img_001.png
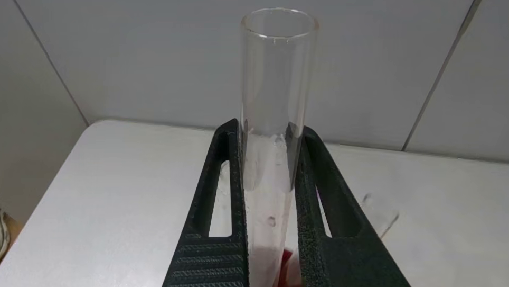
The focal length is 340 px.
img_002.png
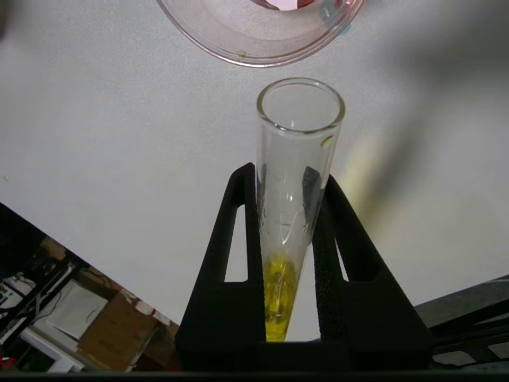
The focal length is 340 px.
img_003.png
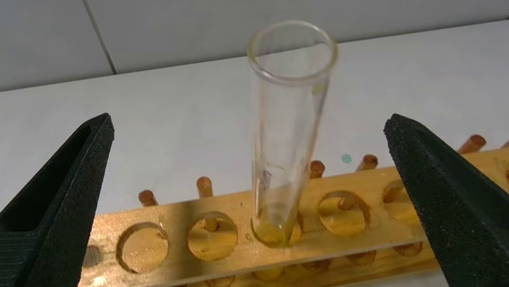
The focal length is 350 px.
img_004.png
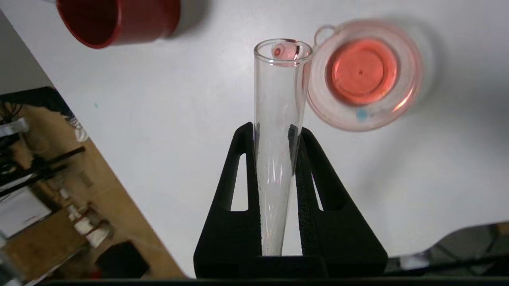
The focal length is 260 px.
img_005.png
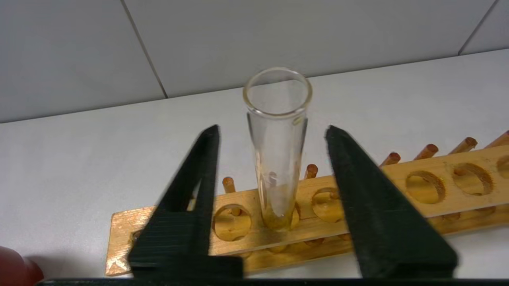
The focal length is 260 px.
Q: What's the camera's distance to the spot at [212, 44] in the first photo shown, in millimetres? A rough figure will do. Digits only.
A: 330
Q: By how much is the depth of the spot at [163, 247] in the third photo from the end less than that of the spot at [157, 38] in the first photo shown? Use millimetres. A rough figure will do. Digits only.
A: 180
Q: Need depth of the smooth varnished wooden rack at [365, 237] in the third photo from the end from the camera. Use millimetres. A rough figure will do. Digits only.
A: 158
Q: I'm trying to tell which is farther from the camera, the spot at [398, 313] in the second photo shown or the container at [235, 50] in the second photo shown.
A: container at [235, 50] in the second photo shown
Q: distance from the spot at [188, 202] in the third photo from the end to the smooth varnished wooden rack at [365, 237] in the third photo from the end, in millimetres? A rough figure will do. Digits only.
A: 79
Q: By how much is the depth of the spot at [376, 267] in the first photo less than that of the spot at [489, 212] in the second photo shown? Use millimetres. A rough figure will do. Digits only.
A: 106
